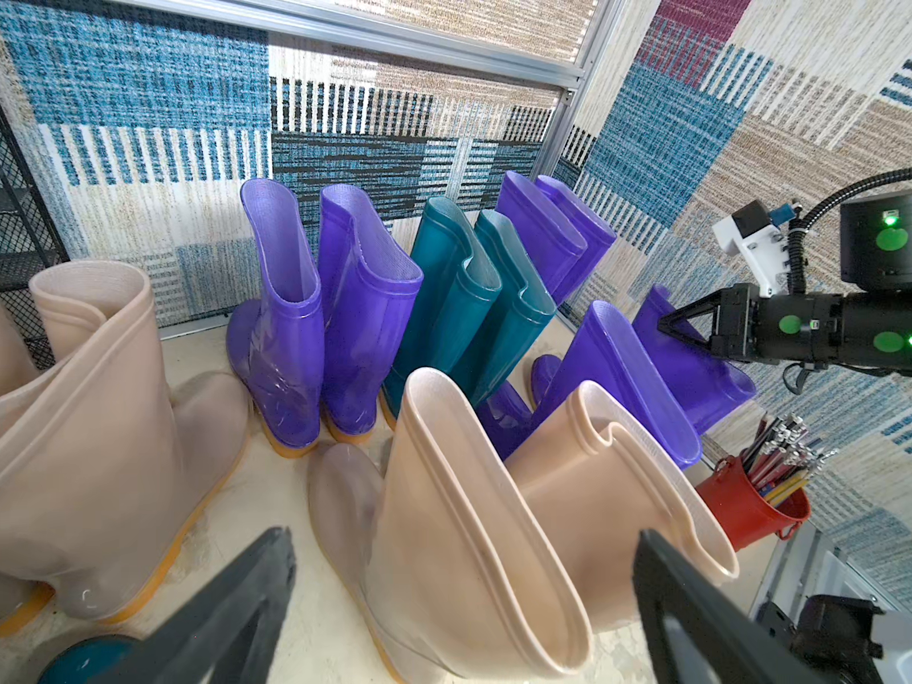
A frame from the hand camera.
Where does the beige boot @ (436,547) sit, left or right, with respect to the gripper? The beige boot @ (436,547) lies to the gripper's left.
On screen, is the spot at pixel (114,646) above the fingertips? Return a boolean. False.
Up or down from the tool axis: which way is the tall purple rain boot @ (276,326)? For pointing at the tall purple rain boot @ (276,326), the required vertical shift in gripper coordinates is down.
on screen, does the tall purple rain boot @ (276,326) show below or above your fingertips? The tall purple rain boot @ (276,326) appears above the fingertips in the frame.
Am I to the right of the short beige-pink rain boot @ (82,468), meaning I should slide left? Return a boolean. true
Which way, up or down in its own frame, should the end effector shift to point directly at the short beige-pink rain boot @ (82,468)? To aim directly at the short beige-pink rain boot @ (82,468), the end effector must shift, in its own frame, down.
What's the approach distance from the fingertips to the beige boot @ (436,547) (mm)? Along the gripper's pointing direction, the beige boot @ (436,547) lies ahead of the fingertips by 89 mm.
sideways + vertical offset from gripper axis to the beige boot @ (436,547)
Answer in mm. In the gripper's own frame, pointing the fingers straight at the beige boot @ (436,547) calls for a shift of 18 mm to the left and 125 mm down.
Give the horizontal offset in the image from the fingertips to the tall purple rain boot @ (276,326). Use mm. In the left-right direction, the tall purple rain boot @ (276,326) is displaced from the claw by 148 mm to the left.
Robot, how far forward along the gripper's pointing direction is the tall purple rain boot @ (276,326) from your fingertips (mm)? The fingertips would draw even with the tall purple rain boot @ (276,326) after a forward move of 208 mm.
